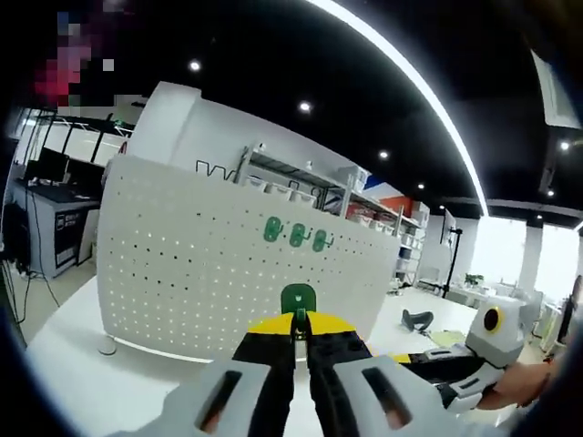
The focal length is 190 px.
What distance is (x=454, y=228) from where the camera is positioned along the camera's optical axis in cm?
169.8

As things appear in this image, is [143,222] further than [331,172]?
No

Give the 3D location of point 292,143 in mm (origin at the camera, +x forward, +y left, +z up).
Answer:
(2949, 55, 1300)

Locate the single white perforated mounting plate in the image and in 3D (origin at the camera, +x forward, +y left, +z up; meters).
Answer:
(182, 273), at (0.275, 0.191, -0.084)

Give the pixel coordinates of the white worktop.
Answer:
(82, 364)

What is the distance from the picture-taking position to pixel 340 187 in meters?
2.861

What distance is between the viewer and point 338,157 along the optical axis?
11.134 feet

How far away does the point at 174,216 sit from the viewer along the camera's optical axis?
0.262m

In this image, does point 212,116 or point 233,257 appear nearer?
point 233,257

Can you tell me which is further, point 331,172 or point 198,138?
point 331,172

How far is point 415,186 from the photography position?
3997 mm

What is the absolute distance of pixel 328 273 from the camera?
1.318ft

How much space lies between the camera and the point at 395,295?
1.276 meters

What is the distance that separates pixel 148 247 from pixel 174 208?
8.1cm

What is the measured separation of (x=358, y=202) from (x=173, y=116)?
3.320 metres

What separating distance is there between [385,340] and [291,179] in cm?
271.2

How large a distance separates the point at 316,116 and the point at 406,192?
3239 mm

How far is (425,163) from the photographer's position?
301.2 cm

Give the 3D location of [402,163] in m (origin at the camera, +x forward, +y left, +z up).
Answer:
(3.299, -2.116, 1.195)
